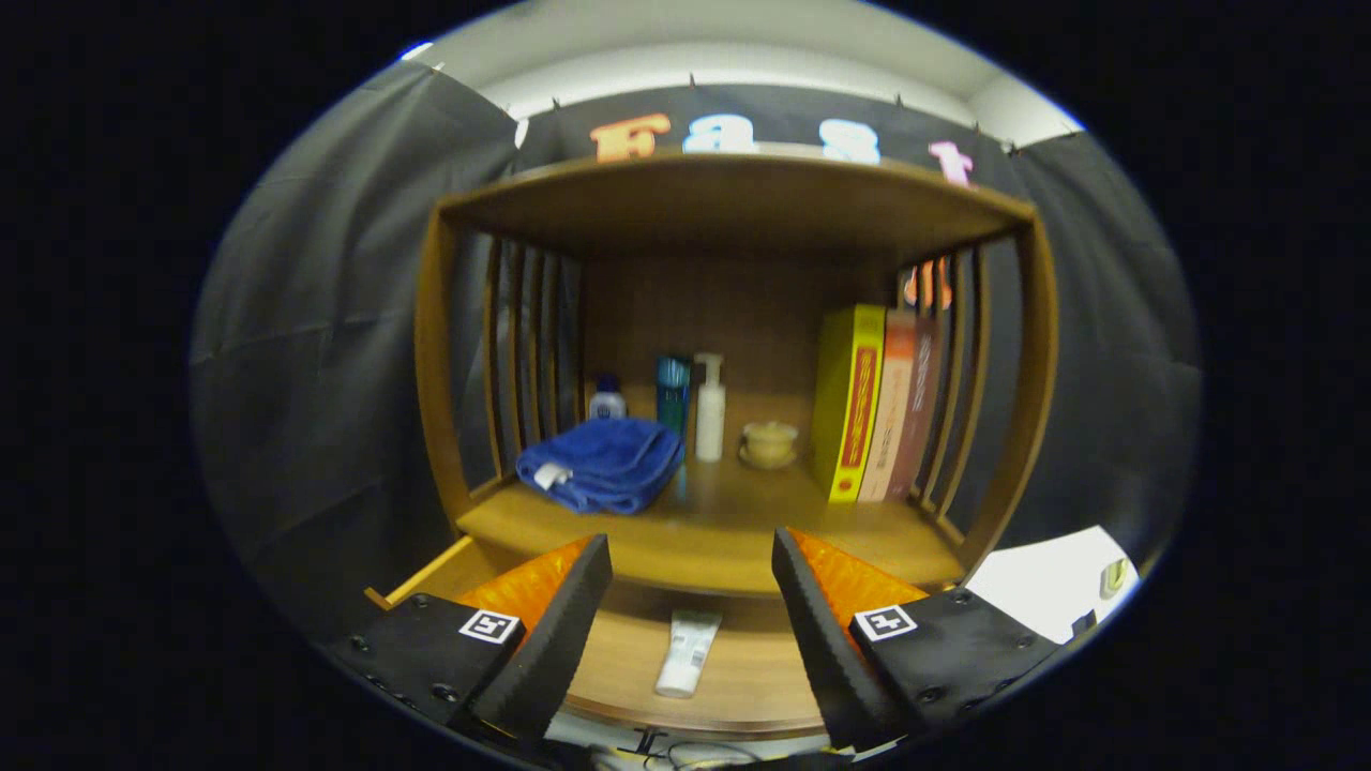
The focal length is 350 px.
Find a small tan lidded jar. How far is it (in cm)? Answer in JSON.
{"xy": [769, 443], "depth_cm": 53.1}
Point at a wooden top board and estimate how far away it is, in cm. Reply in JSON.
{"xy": [728, 203], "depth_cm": 32.5}
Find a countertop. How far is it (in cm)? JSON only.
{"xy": [728, 535], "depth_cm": 35.5}
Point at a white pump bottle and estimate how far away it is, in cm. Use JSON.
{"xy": [709, 409], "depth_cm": 56.7}
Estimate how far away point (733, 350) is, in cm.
59.3
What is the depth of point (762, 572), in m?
0.287
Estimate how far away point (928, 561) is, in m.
0.265
